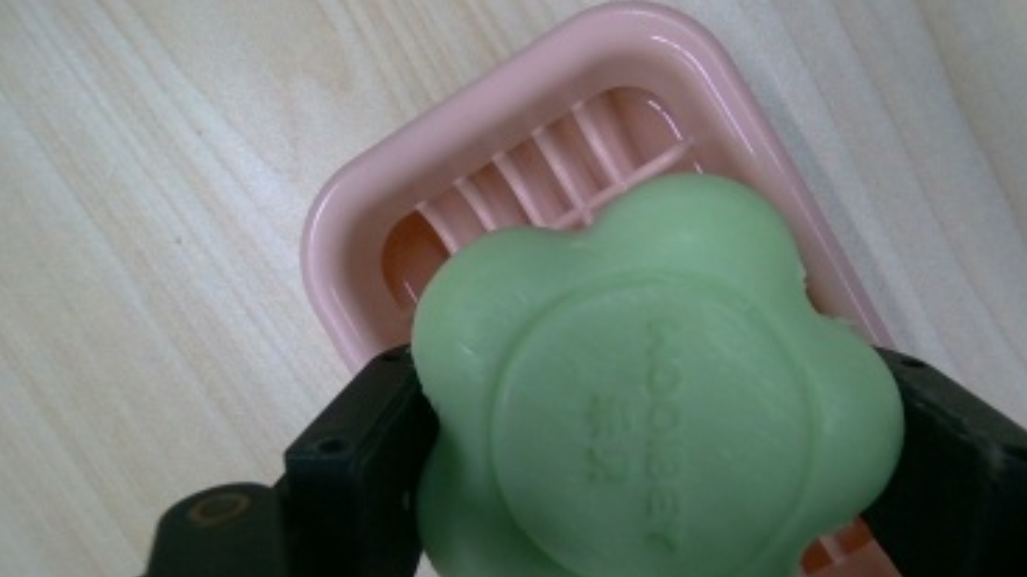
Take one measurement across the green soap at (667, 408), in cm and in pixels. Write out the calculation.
Real size ≈ 5.7 cm
Opposite edges: (437, 570), (810, 308)
Size in pixels = √((810 − 437)² + (570 − 308)²) = 456 px
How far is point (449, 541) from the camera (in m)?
0.08
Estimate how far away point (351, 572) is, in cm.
6.8
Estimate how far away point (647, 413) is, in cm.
6.9
